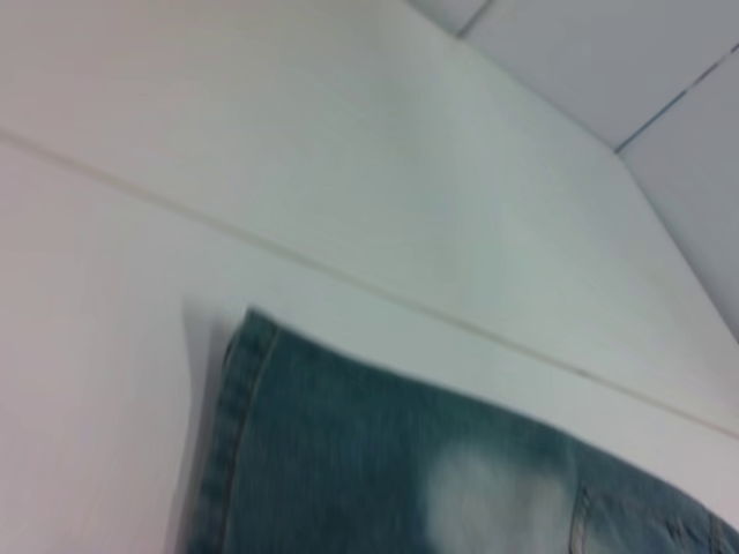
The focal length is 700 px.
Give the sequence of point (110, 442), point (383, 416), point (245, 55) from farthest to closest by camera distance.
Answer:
point (245, 55), point (383, 416), point (110, 442)

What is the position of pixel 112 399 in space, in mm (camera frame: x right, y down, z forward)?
(-95, 46, 271)

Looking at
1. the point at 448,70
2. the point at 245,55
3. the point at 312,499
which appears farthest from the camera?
the point at 448,70

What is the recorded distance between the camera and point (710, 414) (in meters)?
0.718

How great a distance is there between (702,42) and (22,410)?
44.06 inches

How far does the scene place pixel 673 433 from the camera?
62.6 cm

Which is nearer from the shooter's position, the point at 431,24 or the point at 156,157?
the point at 156,157

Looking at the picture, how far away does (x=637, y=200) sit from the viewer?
111.2 cm

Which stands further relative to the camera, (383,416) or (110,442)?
(383,416)

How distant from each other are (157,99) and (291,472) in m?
0.237

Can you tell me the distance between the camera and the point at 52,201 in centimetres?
31.3

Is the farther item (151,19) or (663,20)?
(663,20)

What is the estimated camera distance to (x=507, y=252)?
63.1cm

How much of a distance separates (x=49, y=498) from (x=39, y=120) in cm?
19.0

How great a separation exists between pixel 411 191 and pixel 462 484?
0.885 feet

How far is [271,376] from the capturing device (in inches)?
12.76

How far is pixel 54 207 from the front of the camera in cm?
31.2

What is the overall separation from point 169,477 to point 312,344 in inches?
4.28

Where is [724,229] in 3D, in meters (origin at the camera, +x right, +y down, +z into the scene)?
(0.539, -0.077, 1.056)

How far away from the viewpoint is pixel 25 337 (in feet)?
0.864

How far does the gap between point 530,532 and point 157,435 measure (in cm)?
22.1

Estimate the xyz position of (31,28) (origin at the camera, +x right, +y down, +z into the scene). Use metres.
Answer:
(-0.176, -0.135, 0.378)

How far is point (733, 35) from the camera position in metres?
1.074
